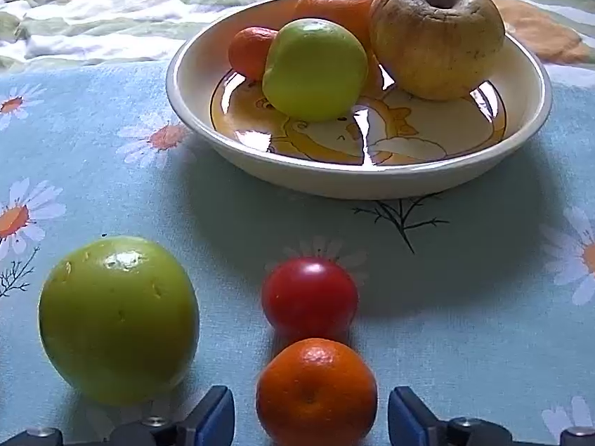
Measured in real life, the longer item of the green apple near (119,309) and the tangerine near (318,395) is the green apple.
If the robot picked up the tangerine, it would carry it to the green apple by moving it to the left in the frame.
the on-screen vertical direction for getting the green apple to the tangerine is down
